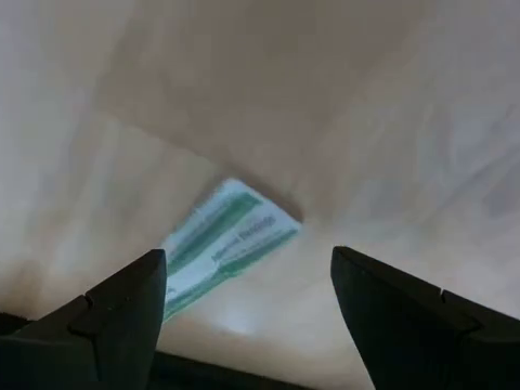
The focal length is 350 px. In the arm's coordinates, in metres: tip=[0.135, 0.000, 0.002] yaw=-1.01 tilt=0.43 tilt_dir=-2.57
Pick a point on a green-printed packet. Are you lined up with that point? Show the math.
Green-printed packet: pixel (236, 228)
Where the gripper would land: (245, 241)
Gap right in the picture ≈ -0.002 m
Gap up in the picture ≈ 0.006 m
Picture right, in the arm's axes = (cos(yaw), sin(yaw)) = (cos(-1.01), sin(-1.01)) = (0.532, -0.847)
Picture up, in the arm's axes = (-sin(yaw), cos(yaw)) = (0.847, 0.532)
Move = gap right · picture right + gap up · picture up = -0.002 · (0.532, -0.847) + 0.006 · (0.847, 0.532) = (0.004, 0.005) m
Target = tip + move = (0.135, 0.000) + (0.004, 0.005) = (0.139, 0.005) m
Length of the move = √(0.004² + 0.005²) = 0.006 m
Lined up (within 0.02 m)? 0.006 < 0.02, so yes
